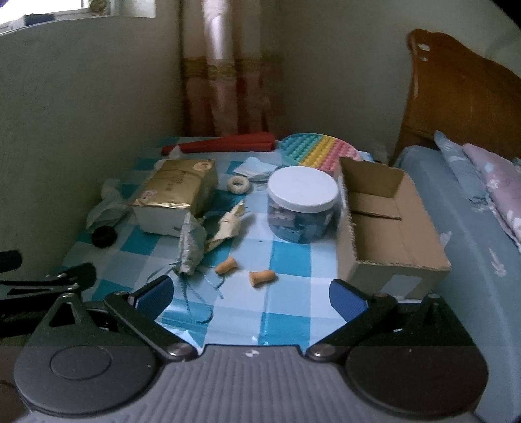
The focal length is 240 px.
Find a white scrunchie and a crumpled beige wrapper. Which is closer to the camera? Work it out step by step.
White scrunchie: at (239, 185), depth ≈ 41.6 cm
Crumpled beige wrapper: at (228, 225), depth ≈ 32.9 cm
Depths: 32.9 < 41.6
Closer: crumpled beige wrapper
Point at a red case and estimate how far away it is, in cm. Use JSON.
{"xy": [221, 146], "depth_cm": 53.8}
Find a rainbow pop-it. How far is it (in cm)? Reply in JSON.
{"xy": [317, 153], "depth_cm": 51.8}
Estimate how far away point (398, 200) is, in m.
0.38
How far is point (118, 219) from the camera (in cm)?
35.6
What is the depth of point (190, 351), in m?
0.06
